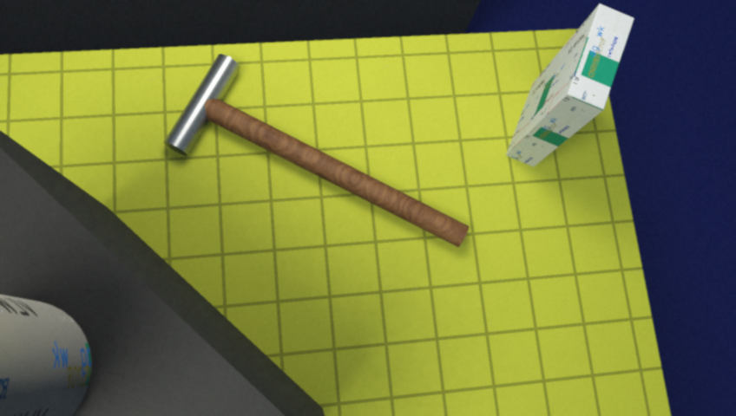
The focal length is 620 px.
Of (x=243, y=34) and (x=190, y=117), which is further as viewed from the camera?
(x=243, y=34)

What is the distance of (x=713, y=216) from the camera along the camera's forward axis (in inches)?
53.52

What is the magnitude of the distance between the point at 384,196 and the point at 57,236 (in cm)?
36.4

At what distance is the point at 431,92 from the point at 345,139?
11.2 cm

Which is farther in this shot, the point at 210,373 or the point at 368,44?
the point at 368,44

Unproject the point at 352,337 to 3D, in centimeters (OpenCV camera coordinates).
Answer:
(-1.5, 12.9, 62.2)

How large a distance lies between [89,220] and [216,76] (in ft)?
1.024

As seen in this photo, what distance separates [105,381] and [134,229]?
350 millimetres

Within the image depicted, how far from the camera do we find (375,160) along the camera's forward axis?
0.666 metres

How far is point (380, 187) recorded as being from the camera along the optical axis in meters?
0.634

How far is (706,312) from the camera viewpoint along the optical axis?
1.309 m

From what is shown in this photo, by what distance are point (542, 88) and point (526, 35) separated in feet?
0.377

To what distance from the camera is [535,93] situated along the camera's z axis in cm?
66.4

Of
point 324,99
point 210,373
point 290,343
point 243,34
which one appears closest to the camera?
point 210,373

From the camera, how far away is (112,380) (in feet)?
0.981

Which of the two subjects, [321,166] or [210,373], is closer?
[210,373]

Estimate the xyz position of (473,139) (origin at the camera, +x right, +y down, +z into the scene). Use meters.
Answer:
(0.115, -0.074, 0.682)

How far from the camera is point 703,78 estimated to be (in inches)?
56.44

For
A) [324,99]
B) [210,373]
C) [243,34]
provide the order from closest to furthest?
[210,373]
[324,99]
[243,34]

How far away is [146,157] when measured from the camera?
0.643 meters

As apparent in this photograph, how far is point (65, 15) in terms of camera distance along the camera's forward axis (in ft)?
3.561

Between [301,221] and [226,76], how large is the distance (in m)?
0.169

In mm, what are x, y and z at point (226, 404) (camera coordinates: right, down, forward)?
(-69, 95, 302)
